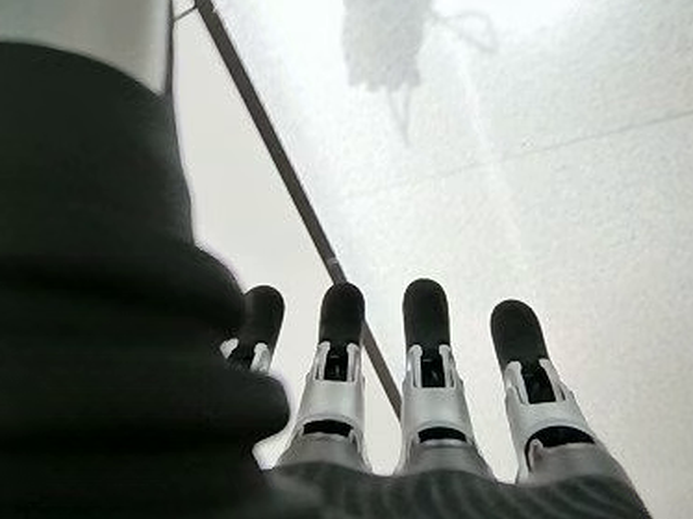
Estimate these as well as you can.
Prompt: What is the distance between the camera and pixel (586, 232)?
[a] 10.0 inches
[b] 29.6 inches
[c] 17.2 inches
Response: b

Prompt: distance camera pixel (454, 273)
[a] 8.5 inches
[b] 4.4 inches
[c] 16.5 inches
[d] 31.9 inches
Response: d

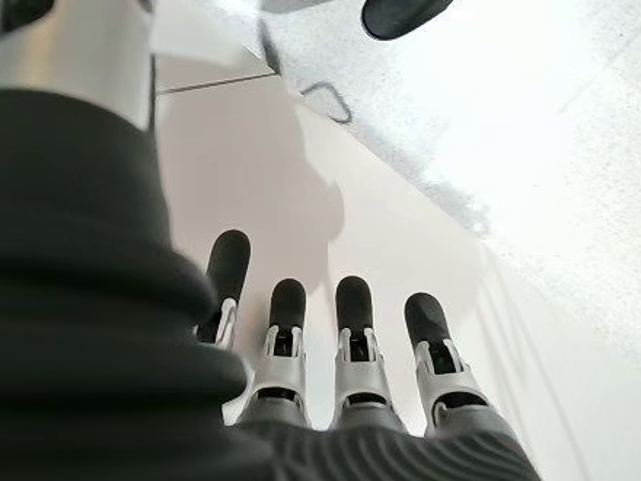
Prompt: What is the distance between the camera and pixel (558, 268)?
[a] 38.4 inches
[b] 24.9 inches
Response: b

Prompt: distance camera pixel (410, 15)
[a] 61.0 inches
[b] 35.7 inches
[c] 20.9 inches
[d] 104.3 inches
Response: c

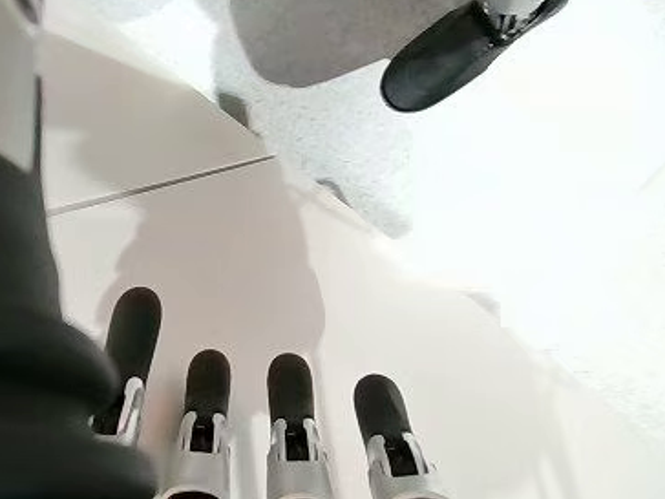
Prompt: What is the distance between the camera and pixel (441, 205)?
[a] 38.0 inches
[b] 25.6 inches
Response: b

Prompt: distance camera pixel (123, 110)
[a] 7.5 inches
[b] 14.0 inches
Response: b

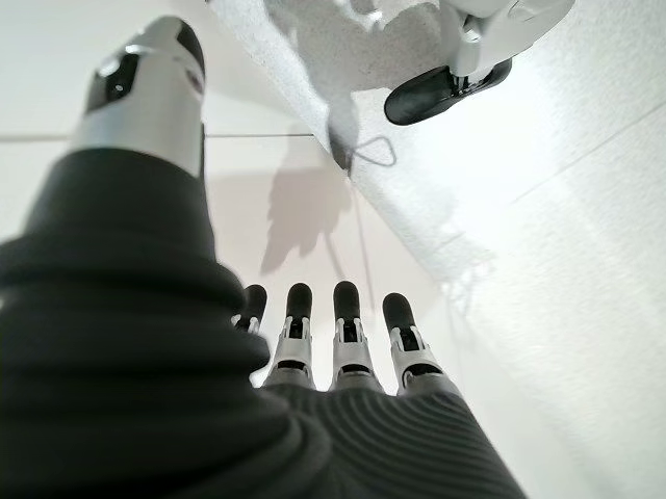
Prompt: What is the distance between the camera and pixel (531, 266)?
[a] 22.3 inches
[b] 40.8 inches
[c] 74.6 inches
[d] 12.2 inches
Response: a

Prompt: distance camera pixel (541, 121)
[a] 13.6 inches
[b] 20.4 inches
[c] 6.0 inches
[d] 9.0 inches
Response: b

